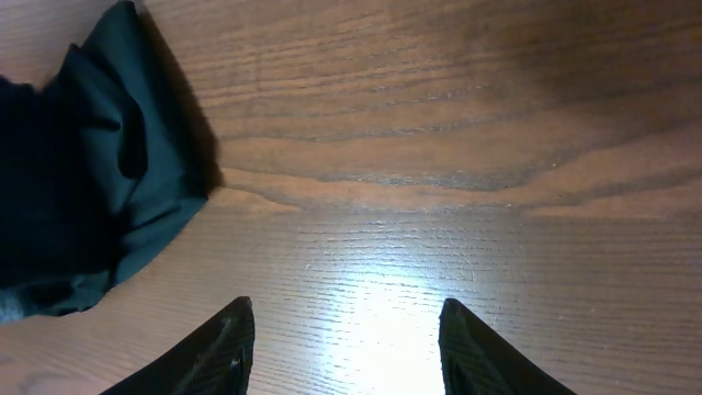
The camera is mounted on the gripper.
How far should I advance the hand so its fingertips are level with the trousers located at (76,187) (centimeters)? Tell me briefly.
Approximately 19.3 centimeters.
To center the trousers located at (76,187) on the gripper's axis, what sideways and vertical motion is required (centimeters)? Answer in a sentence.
Move the gripper 22.4 centimeters left and 4.2 centimeters down.
